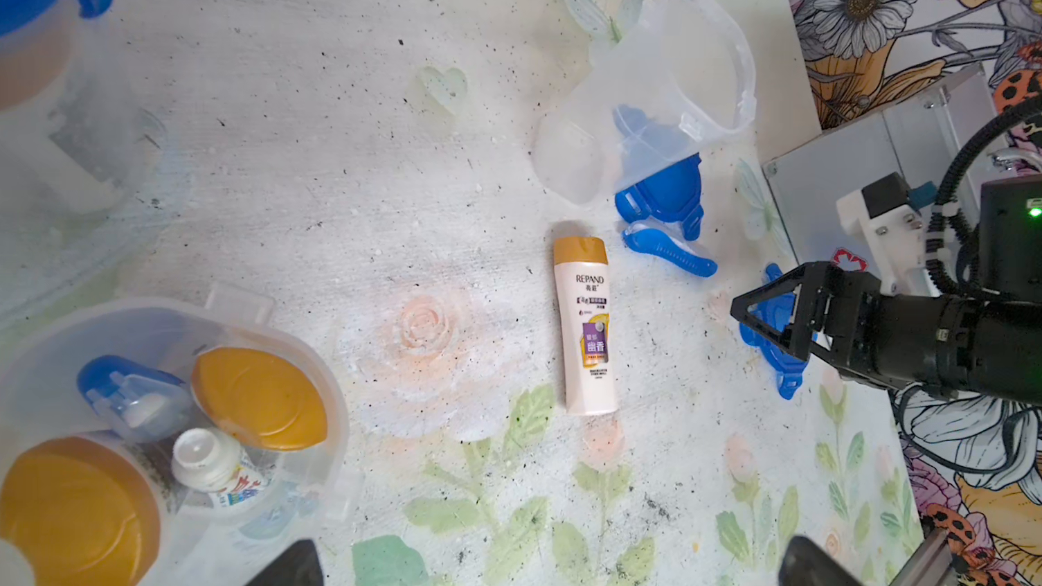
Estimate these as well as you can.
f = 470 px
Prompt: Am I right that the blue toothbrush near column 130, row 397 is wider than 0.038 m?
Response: No.

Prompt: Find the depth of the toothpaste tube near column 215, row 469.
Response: 0.148 m.

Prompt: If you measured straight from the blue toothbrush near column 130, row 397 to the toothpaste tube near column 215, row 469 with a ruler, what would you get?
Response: 0.032 m.

